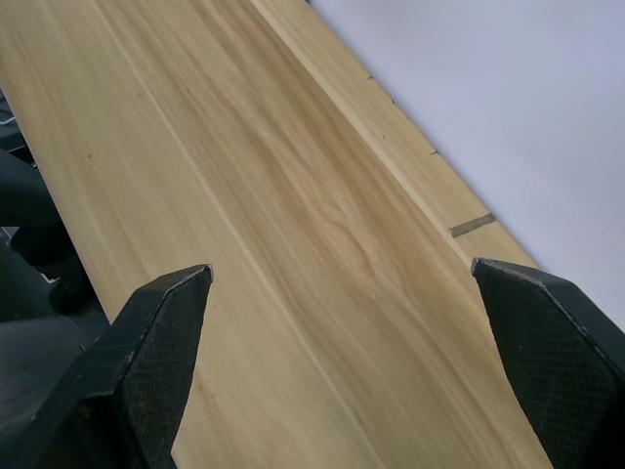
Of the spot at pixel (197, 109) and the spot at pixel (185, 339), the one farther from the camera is the spot at pixel (197, 109).
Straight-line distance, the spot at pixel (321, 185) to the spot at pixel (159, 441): 21.6 cm.
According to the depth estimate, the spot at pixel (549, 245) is 28.6 cm from the camera.
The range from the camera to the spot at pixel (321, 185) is 26.9 cm.
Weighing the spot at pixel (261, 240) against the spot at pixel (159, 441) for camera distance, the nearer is the spot at pixel (159, 441).
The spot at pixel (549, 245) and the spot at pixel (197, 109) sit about 28.3 cm from each other.
